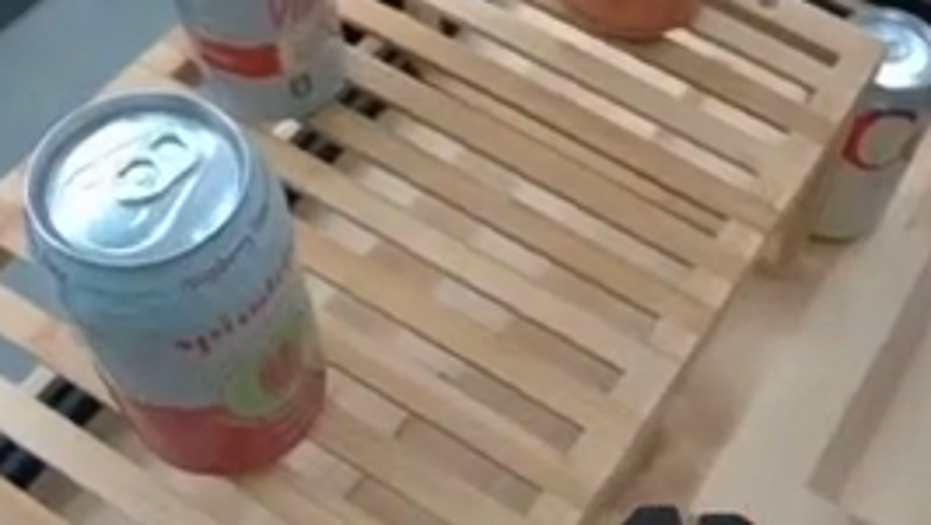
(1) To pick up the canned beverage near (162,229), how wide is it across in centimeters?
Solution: 5.8
